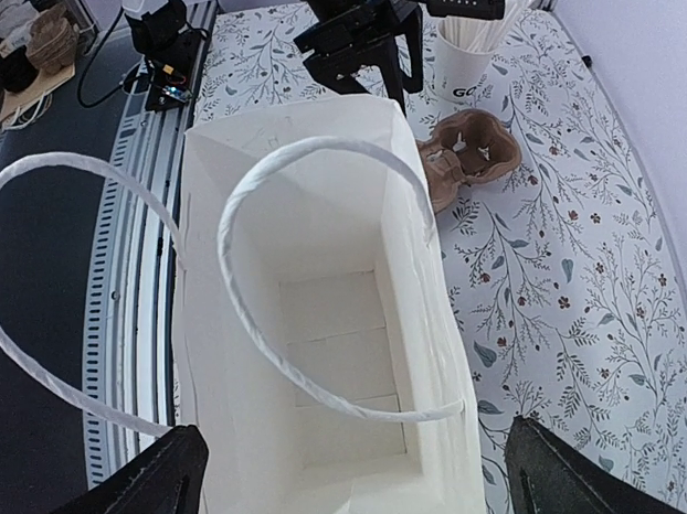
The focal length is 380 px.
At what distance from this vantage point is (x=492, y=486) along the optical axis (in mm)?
338

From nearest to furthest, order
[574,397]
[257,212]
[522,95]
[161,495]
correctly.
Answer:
1. [161,495]
2. [257,212]
3. [574,397]
4. [522,95]

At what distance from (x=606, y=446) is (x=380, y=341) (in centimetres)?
32.0

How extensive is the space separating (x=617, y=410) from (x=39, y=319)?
2.561 ft

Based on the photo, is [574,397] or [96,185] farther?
[96,185]

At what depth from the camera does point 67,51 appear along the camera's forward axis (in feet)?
1.776

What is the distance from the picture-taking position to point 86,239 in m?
0.446

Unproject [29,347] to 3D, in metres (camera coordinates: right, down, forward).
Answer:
(-0.445, 0.129, 0.393)

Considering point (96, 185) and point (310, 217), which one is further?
point (96, 185)

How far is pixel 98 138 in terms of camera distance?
1.664ft

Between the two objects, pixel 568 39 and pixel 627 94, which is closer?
pixel 627 94

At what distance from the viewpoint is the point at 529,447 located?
3.27 inches

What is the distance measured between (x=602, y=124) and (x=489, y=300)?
393mm

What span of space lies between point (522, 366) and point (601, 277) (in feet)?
0.556

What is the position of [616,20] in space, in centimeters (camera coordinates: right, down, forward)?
(49.1, -42.7, 45.8)

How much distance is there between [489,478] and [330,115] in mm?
389

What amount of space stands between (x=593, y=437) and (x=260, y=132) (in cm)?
47.4

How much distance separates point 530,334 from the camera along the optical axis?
39.4 cm

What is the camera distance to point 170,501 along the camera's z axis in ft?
0.255

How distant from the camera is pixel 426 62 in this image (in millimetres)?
541

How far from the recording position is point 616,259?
1.381 ft

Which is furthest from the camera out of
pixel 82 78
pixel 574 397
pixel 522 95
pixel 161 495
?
pixel 82 78

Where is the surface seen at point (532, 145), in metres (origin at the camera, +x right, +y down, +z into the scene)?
(0.275, -0.163, 0.483)
